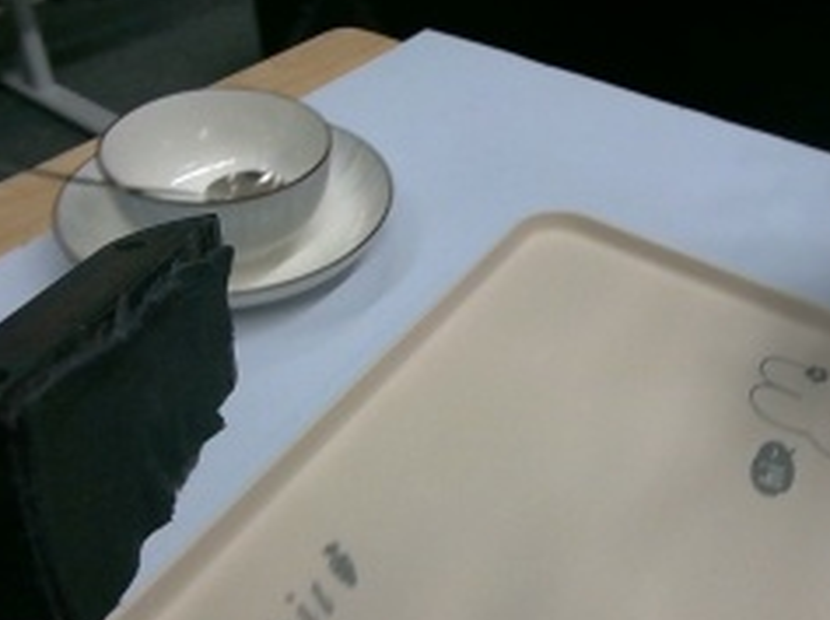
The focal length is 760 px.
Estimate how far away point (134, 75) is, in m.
1.917
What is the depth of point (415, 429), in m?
0.343
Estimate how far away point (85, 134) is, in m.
1.672
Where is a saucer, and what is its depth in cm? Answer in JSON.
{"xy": [274, 274], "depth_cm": 40.9}
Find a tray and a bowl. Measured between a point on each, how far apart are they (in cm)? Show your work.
Tray: pixel (639, 457), depth ≈ 34.2 cm
Bowl: pixel (215, 152), depth ≈ 43.4 cm
Difference in the image plane ≈ 26.9 cm
Depth difference = 43.4 − 34.2 = 9.2 cm
Distance = √(difference in the image plane² + depth difference²) = √(26.9² + 9.2²) = 28.4 cm
